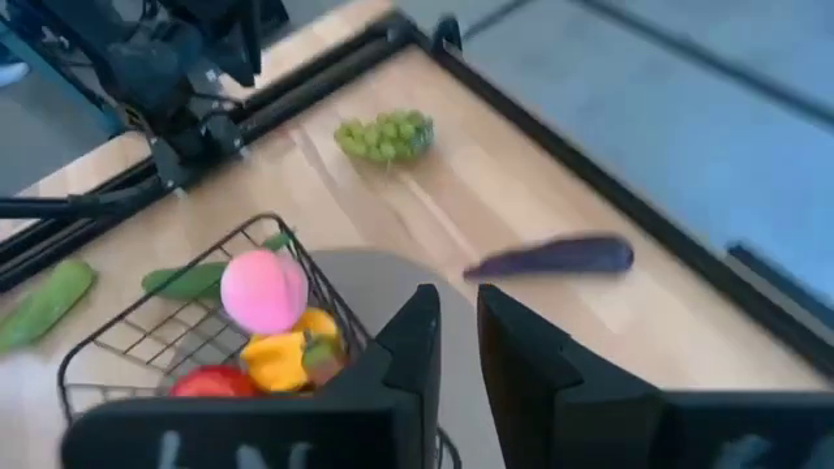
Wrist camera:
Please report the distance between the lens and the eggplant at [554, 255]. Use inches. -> 16.4 in
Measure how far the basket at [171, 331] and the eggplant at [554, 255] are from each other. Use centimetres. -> 44.4 cm
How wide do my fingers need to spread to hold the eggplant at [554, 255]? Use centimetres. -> 3.4 cm
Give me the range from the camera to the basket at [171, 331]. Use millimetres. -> 492 mm
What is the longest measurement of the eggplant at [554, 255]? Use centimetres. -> 14.5 cm
